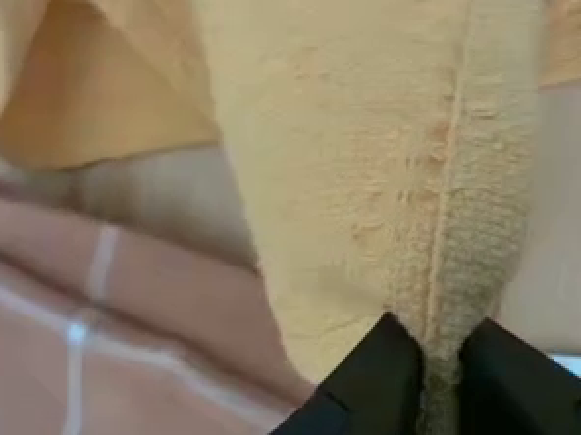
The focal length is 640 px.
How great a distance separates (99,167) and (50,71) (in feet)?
0.134

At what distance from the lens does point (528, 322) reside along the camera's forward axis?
0.686 ft

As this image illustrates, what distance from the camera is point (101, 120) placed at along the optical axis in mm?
264

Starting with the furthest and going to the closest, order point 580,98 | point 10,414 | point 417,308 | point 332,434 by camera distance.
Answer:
point 10,414
point 580,98
point 417,308
point 332,434

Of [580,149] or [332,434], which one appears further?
[580,149]

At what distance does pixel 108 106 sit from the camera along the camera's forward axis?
262 mm

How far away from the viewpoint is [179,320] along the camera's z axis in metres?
0.229

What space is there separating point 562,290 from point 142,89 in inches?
6.80

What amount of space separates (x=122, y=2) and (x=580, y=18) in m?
0.148

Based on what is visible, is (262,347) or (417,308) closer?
(417,308)

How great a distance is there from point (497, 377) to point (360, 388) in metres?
0.017

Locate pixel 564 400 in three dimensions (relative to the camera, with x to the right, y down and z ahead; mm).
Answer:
(31, 21, 68)

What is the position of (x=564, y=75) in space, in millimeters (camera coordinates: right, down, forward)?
(87, -45, 194)

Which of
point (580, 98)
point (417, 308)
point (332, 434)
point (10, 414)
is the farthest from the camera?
point (10, 414)

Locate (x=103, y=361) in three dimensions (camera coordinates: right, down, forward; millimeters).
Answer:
(-65, 51, 228)

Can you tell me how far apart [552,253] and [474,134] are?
121mm

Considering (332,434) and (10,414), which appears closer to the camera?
(332,434)

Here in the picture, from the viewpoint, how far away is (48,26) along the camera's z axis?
253 mm

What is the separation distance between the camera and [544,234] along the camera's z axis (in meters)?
0.204

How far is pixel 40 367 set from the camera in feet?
0.787

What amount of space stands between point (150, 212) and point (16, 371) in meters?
0.076

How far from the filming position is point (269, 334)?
22.3cm

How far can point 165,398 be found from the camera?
22.4 cm
